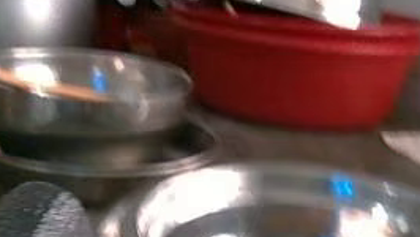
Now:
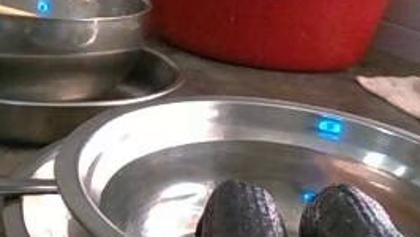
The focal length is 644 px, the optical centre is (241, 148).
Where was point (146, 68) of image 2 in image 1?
[189, 136]
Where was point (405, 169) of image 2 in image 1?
[408, 226]
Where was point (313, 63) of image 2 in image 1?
[340, 125]
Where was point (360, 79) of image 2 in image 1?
[385, 137]
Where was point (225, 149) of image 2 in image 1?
[257, 212]
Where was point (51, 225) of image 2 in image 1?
out of view
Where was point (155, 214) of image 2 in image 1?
out of view
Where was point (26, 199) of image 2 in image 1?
out of view
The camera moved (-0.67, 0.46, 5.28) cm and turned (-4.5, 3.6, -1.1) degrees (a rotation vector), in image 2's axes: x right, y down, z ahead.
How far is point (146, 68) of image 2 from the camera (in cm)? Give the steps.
Same point in image 1: (189, 136)
Lens distortion: small
Corrected for the turn = (189, 136) rotated by (4.5, -3.6, 1.1) degrees = (148, 84)
Parallax in y = 84 − 68 = 16 px
Pixels from centre = 84 − 148 = -64 px
Depth = (focal length × move down − pixels from centre × move ahead) / parallax = (644 × 0.46 − (-64) × 5.28) / 16 = (296.24 − (-337.92)) / 16 = 634.16 / 16 = 39.6 cm
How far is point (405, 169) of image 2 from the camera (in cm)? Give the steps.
Same point in image 1: (408, 226)
Lens distortion: small
Corrected for the turn = (408, 226) rotated by (4.5, -3.6, 1.1) degrees = (363, 177)
Parallax in x = 363 − 405 = -42 px
Pixels from centre = 363 − 241 = 122 px
Depth = (focal length × move right − pixels from centre × move ahead) / parallax = (644 × (-0.67) − 122 × 5.28) / (-42) = (-431.48 − 644.16) / (-42) = -1075.64 / (-42) = 25.6 cm
